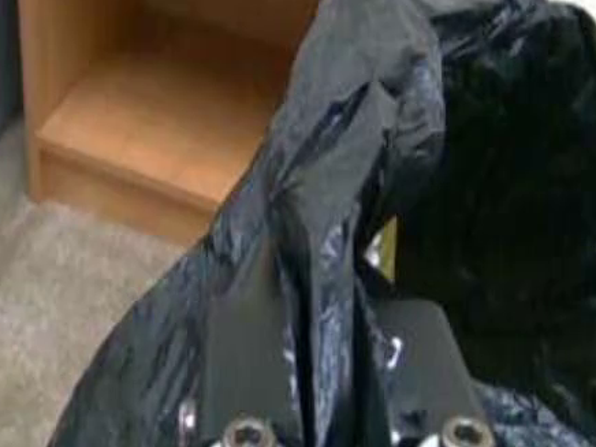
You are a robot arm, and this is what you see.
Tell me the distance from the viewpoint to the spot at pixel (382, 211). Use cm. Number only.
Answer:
13.8
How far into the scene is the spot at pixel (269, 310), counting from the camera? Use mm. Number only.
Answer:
114
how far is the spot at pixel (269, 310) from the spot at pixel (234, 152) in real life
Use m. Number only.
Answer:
0.642
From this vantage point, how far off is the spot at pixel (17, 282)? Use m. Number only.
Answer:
0.642
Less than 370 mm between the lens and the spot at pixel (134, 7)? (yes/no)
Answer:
no
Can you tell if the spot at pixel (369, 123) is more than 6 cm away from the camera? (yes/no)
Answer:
yes
